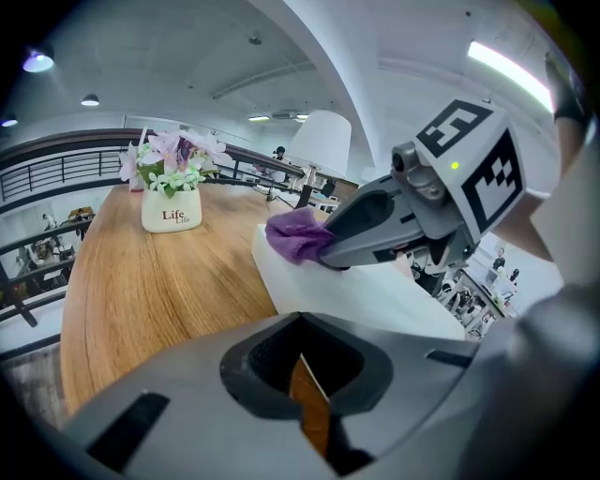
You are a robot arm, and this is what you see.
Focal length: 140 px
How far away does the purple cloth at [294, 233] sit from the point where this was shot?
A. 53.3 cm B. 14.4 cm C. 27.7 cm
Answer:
B
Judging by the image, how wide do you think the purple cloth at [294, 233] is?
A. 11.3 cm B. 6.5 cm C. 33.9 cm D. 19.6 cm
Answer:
B
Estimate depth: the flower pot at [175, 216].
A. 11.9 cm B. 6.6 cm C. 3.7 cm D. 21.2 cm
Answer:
D
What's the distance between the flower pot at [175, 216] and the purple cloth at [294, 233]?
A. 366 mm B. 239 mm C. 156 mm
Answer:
B
